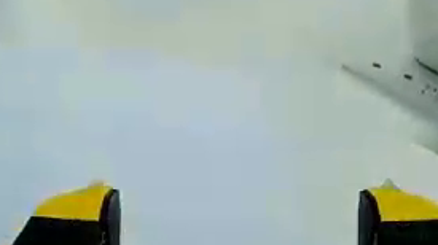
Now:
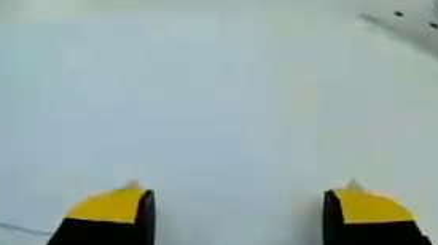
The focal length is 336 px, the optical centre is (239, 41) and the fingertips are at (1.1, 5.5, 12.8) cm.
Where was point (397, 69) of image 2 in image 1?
[368, 120]
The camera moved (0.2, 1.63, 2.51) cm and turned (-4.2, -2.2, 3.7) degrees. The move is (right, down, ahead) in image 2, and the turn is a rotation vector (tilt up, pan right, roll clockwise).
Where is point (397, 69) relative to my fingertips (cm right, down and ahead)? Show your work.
Match in image 1: (368, 120)
Lens distortion: too large to triangulate
Estimated depth: about 20.3 cm
Right of the camera: about 10.4 cm
Down from the camera: about 1.8 cm
Offset = (right, down, depth) - fingertips = (10.4, 1.8, 20.3) - (1.1, 5.5, 12.8) = (9.3, -3.7, 7.5) cm
Is that point where the fingertips would close? no
